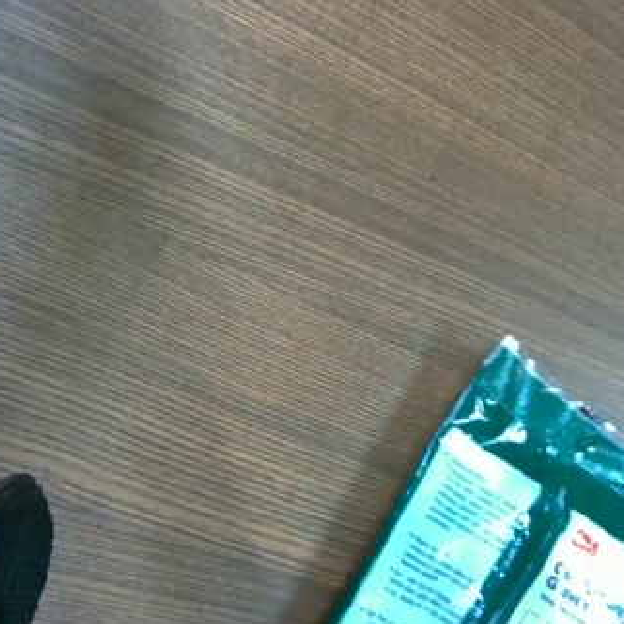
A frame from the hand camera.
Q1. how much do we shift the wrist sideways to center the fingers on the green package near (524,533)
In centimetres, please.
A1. right 6.5

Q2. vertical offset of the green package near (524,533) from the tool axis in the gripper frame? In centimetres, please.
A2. down 14.6

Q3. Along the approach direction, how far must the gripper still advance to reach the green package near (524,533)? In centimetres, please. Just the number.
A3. 12.9

